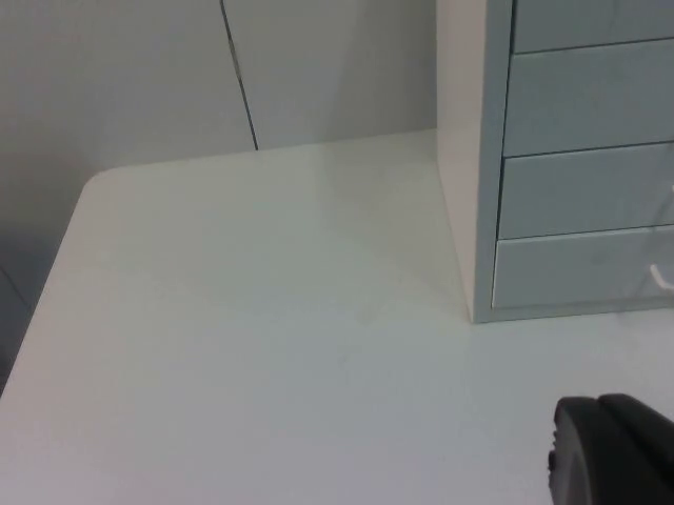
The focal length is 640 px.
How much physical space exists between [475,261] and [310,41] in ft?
1.16

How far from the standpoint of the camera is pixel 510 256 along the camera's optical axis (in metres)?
0.51

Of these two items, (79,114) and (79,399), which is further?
(79,114)

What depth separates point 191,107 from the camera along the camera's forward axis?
2.513 ft

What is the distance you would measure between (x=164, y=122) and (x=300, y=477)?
48.0 cm

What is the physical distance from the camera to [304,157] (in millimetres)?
786

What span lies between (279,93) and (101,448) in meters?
0.45

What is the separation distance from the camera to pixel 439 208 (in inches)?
27.10

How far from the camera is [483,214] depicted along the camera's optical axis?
484mm

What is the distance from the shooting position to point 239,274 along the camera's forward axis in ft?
2.10

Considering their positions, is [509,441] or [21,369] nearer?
[509,441]

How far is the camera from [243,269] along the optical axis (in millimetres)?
645

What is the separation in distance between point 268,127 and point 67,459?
0.45 m

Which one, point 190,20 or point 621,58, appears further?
point 190,20

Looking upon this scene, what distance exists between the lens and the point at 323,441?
1.611 feet

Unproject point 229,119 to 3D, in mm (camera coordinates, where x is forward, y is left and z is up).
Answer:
(779, 135, 174)

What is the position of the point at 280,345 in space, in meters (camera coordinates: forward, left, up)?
(0.567, 0.053, -0.072)
